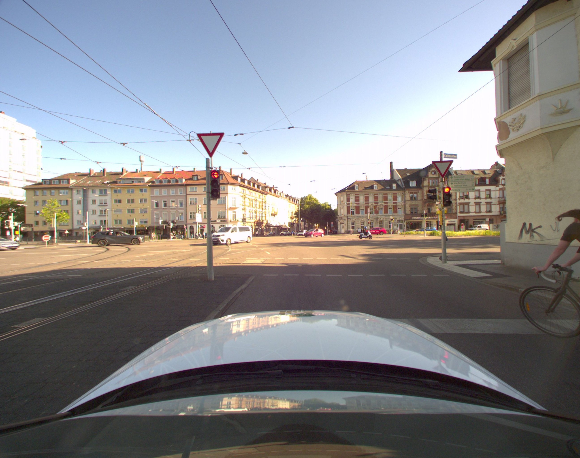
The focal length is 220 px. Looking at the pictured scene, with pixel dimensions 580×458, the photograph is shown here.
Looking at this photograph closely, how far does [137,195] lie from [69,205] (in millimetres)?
18655

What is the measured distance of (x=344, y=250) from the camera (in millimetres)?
14179

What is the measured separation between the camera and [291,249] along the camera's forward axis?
15.5 metres

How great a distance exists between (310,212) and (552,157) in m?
61.1

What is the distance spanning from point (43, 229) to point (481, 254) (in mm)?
90987

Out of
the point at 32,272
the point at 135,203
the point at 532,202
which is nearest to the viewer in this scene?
the point at 532,202

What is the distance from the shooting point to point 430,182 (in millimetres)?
56507

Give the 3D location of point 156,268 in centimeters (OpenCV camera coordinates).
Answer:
(-534, 156, 845)

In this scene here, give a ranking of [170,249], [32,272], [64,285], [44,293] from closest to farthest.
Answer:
[44,293], [64,285], [32,272], [170,249]

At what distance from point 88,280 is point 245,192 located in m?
58.4

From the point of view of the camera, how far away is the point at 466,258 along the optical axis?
9.68m

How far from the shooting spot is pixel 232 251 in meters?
14.7

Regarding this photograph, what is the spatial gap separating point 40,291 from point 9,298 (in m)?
0.57

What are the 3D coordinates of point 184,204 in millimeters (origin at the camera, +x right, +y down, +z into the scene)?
(-29364, -6112, 58315)

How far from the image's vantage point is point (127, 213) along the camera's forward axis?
58546 millimetres

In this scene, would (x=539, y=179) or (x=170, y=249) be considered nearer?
(x=539, y=179)

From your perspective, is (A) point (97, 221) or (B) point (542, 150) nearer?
(B) point (542, 150)

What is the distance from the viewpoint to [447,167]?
8991 millimetres

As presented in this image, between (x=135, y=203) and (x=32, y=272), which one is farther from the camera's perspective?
(x=135, y=203)

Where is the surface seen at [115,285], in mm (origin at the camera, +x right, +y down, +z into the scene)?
(-4819, 1539, 5855)

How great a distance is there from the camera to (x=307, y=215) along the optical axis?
67.5 meters

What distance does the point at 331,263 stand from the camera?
9184 millimetres

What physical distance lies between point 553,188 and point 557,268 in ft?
16.9
